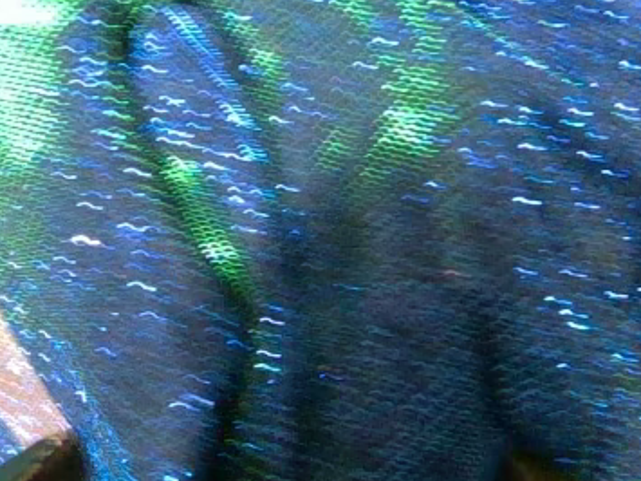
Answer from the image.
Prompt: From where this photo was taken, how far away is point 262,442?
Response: approx. 104 mm

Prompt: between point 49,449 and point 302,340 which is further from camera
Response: point 302,340

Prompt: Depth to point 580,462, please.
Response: approx. 94 mm

